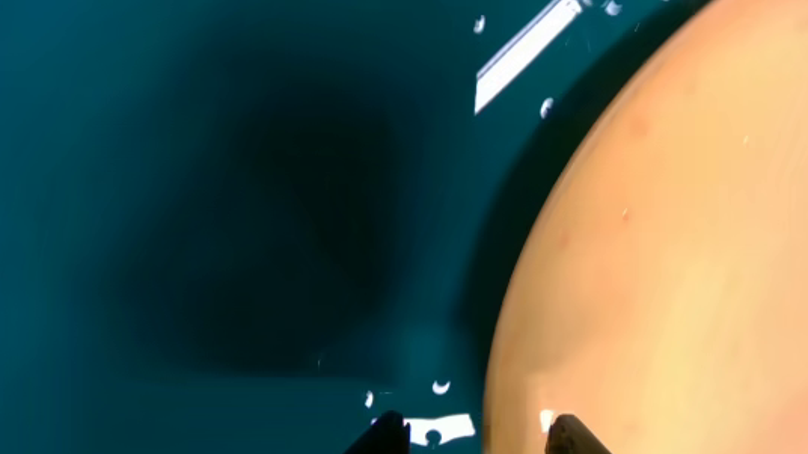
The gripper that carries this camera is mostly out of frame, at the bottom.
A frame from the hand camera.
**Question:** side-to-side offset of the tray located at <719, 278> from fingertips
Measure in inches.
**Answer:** right 2.3 in

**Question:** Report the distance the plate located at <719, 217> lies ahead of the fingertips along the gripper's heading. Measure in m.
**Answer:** about 0.036 m

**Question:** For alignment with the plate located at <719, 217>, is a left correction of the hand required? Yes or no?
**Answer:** no

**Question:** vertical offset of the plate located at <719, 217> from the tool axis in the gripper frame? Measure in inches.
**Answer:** up 1.3 in

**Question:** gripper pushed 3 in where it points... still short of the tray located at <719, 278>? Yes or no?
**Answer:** no

